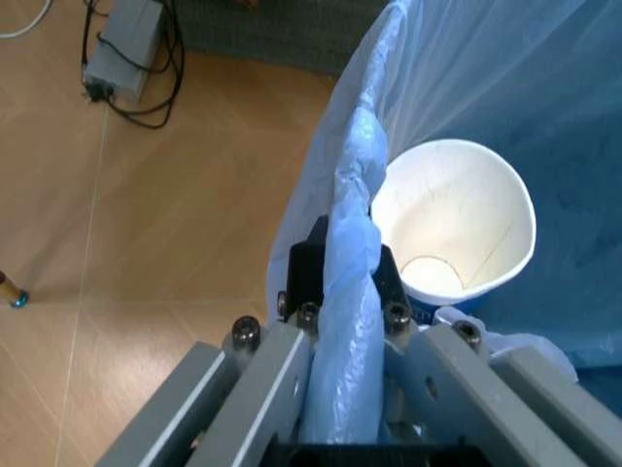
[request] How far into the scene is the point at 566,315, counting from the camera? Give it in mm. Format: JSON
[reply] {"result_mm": 204}
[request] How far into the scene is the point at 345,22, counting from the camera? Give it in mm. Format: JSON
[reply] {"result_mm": 1042}
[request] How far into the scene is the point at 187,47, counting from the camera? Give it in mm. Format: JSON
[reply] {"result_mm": 989}
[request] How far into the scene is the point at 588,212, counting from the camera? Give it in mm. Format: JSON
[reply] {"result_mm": 194}
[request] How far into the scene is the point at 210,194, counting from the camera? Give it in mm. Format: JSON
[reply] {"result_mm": 892}
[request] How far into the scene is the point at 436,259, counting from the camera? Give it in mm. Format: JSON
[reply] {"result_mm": 218}
